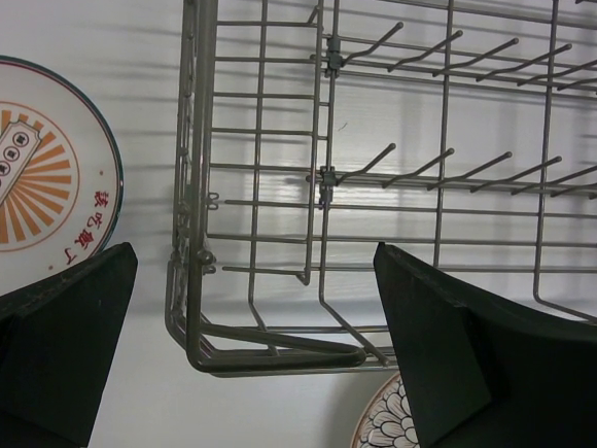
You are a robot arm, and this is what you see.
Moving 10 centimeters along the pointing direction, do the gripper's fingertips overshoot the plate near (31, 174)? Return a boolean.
false
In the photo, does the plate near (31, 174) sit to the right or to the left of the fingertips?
left
